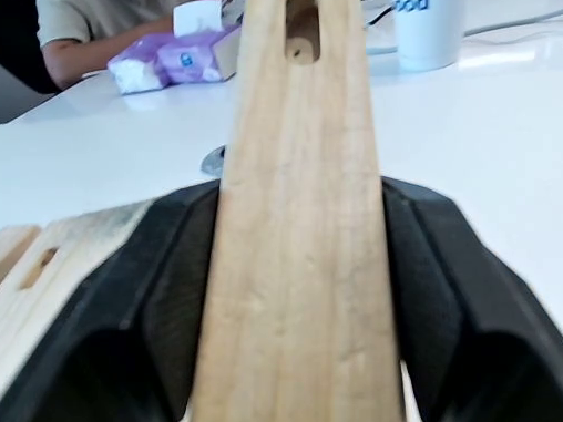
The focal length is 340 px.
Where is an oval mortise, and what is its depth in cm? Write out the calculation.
Location: (303, 61)
Edges: (286, 28), (318, 28)
Apparent size = 318 − 286 = 32 px
True size ≈ 1.0 cm
Distance = focal length × true size / apparent size = 340 × 1.0 / 32 = 10.6 cm
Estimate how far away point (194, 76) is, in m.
0.487
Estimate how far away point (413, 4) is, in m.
0.343
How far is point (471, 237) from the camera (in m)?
0.061
